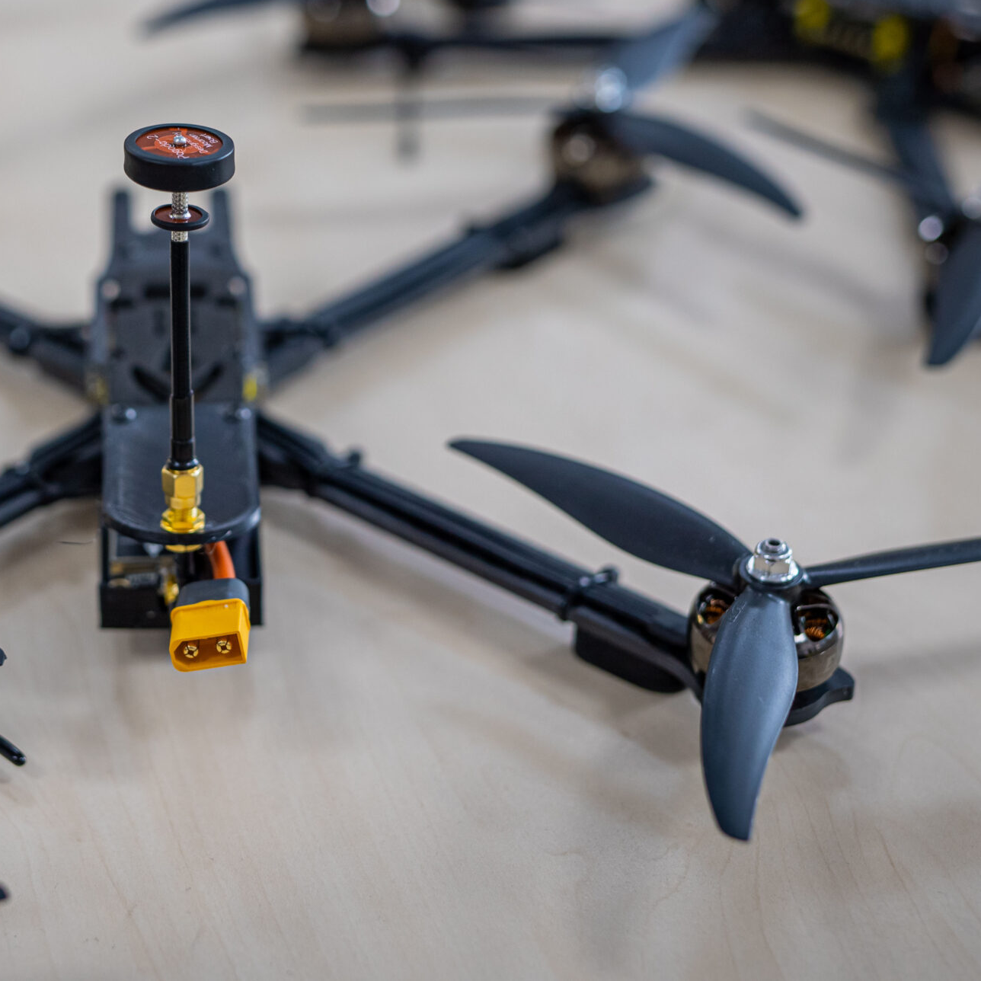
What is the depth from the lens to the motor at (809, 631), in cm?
60.1
